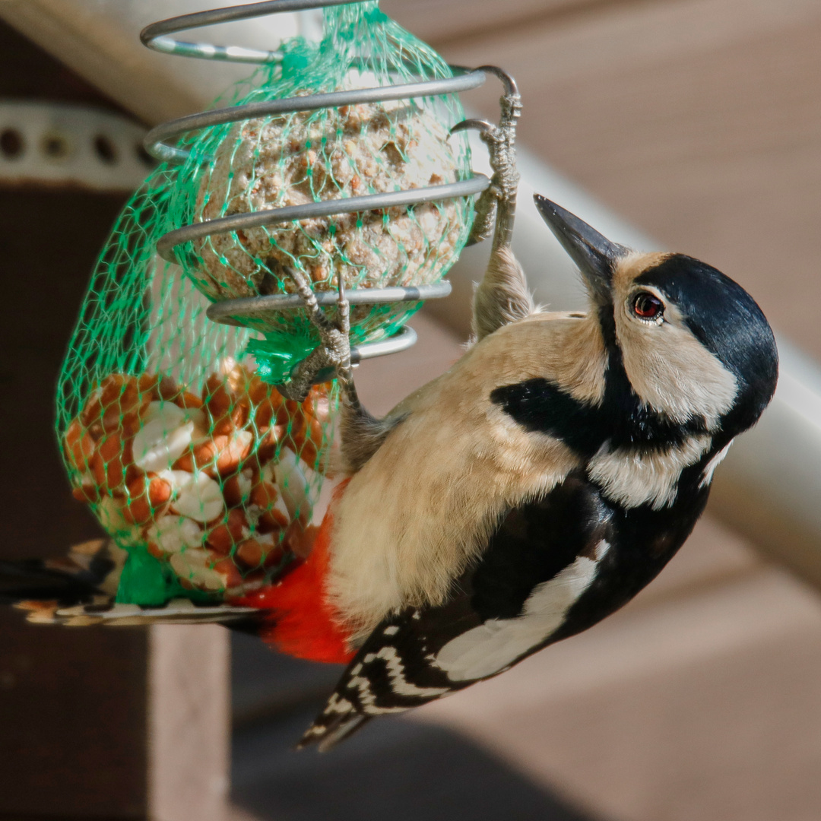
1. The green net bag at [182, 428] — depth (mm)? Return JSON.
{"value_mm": 330}
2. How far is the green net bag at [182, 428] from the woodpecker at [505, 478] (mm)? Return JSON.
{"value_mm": 78}
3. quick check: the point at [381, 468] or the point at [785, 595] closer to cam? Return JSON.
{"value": "point at [381, 468]"}
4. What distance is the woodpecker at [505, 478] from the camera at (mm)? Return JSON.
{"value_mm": 342}
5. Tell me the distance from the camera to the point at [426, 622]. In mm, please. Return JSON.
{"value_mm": 355}
